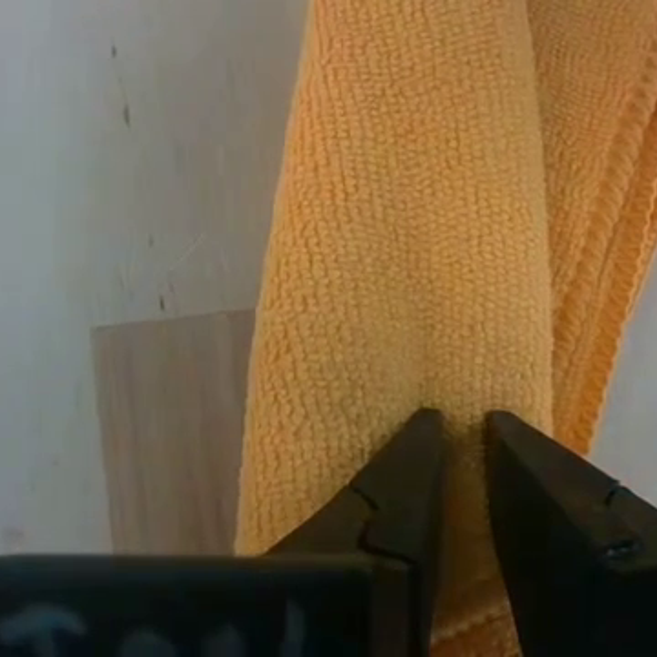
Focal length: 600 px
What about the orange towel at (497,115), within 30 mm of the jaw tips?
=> No
